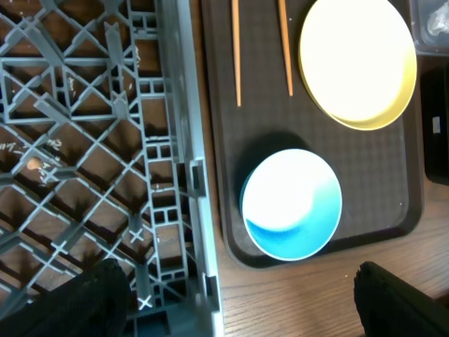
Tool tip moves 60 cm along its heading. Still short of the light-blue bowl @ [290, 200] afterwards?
no
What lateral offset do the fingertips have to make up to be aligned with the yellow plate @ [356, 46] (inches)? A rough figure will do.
Roughly 6 in right.
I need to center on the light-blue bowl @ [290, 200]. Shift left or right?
right
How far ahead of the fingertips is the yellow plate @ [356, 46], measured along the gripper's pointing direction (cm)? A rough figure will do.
Approx. 37 cm.
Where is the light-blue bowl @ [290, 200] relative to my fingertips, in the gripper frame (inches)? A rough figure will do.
The gripper should go 2 in right, 5 in down and 10 in forward.
